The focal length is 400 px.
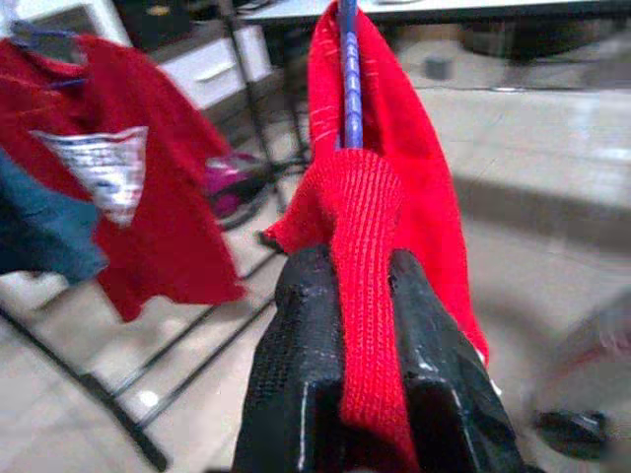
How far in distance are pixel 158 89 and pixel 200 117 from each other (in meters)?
0.09

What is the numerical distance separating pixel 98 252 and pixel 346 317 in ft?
2.31

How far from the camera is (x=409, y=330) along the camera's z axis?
0.197 ft

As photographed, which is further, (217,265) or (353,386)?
(217,265)

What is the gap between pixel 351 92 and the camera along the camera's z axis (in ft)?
0.39

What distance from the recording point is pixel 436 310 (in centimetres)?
6.4

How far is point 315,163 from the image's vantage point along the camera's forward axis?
3.59 inches

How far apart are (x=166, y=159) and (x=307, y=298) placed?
765 mm

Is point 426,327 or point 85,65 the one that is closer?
point 426,327

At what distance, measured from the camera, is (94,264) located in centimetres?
63.9

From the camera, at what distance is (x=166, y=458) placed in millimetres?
878

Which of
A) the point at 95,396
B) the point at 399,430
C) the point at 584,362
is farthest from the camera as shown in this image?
the point at 95,396

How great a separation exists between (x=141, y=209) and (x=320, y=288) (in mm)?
827

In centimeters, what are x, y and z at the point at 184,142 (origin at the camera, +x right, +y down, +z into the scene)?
(-25.5, -17.7, 75.7)

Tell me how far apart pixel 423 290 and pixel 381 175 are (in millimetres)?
26

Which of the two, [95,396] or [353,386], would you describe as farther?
[95,396]

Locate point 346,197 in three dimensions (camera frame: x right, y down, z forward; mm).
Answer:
(5, -7, 78)

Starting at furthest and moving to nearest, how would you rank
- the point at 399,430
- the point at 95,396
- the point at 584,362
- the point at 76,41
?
the point at 95,396 > the point at 76,41 > the point at 584,362 > the point at 399,430

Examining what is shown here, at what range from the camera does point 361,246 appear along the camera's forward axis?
69 millimetres

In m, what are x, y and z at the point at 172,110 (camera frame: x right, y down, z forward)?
(-0.266, -0.225, 0.720)

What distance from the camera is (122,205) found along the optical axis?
78.6cm

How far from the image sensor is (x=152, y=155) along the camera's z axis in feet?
2.48
